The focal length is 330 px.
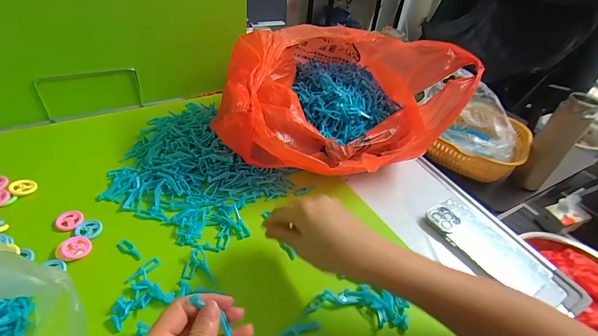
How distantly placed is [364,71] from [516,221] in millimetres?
903

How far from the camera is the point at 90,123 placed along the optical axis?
1.807 ft

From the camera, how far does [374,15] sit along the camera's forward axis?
1.793m

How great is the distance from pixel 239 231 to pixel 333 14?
1.364 metres

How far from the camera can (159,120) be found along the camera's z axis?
566 mm

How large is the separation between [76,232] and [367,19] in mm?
1698

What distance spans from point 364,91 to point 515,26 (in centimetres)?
113.6

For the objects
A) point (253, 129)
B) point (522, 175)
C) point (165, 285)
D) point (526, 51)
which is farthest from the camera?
point (526, 51)

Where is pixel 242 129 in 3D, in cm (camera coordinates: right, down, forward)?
(-8.0, -5.4, 45.8)

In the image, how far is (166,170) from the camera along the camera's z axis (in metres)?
0.474

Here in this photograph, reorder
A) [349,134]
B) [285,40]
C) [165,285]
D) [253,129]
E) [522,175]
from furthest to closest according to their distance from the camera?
1. [522,175]
2. [349,134]
3. [285,40]
4. [253,129]
5. [165,285]

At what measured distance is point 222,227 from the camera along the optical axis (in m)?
0.433

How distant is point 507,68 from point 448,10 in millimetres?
420

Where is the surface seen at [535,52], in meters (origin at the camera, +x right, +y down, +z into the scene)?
(0.949, -0.465, 1.308)

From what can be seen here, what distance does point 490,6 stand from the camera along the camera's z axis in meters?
1.382

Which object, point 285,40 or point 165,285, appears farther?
point 285,40

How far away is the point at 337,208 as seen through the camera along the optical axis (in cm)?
35.0

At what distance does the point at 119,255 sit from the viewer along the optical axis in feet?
1.275

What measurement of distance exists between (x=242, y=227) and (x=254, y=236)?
0.020 metres

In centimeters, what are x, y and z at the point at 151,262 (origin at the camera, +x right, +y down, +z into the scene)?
(-17.4, 11.2, 38.5)

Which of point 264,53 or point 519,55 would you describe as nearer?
point 264,53

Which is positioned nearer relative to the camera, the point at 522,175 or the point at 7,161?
the point at 7,161

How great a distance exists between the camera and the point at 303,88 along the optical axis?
0.615 metres
